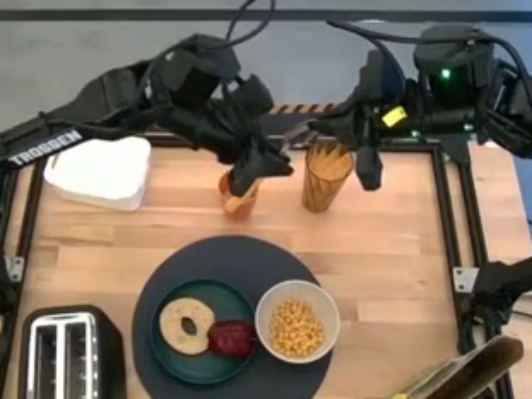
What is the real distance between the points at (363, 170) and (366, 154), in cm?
1.9
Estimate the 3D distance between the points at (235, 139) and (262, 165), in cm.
6.9
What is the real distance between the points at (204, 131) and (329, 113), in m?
0.162
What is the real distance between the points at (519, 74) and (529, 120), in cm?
6.7
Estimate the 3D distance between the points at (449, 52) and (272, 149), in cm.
27.1
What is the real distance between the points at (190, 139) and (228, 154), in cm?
5.3
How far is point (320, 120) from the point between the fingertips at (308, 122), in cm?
2.1
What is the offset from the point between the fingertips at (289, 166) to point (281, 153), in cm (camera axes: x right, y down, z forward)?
-1.2, -1.9, -0.1
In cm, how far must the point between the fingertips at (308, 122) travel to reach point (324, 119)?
2.5
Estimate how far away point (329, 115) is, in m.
0.700
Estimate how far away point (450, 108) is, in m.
0.614
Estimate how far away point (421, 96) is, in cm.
63.2
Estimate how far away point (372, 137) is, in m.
0.664
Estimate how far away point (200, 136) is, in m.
0.687
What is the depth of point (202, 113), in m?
0.677
